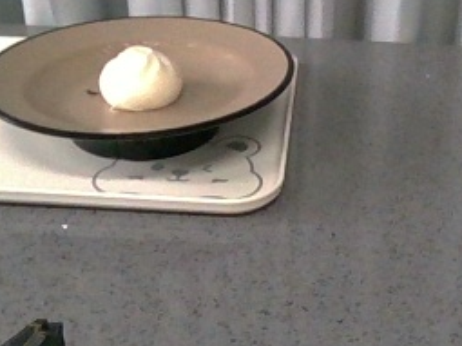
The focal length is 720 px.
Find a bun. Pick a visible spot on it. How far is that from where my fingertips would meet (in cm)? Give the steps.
Where the fingertips would meet: pixel (341, 342), depth ≈ 10.0 cm
Bun: pixel (140, 78), depth ≈ 50.1 cm
Ahead = object depth - fingertip depth = 50.1 - 10.0 = 40.1 cm
Right of the fingertips ≈ -10.8 cm
Down from the fingertips ≈ -9.3 cm
Straight-line distance = sqrt(ahead^2 + right^2 + down^2) = sqrt(40.1^2 + (-10.8)^2 + (-9.3)^2) = 42.6 cm
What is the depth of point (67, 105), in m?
0.510
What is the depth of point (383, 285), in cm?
39.0
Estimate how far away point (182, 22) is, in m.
0.612
